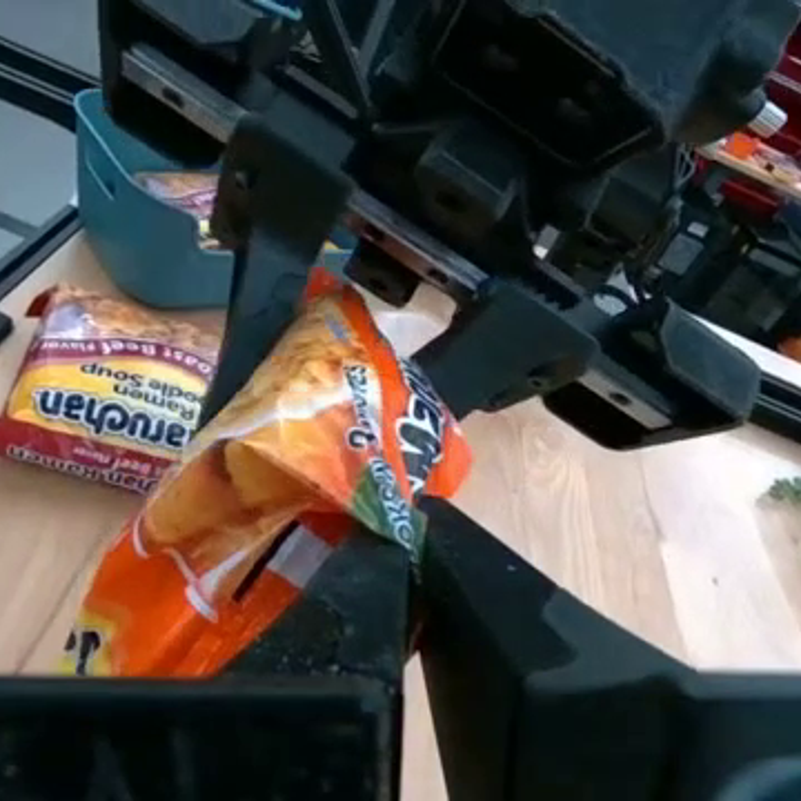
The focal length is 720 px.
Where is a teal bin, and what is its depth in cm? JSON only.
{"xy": [170, 274], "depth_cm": 42.0}
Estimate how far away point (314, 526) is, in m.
0.10
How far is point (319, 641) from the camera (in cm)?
6.3
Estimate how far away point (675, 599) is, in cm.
41.5
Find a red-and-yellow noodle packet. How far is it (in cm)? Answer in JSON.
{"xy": [332, 441], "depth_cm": 10.0}
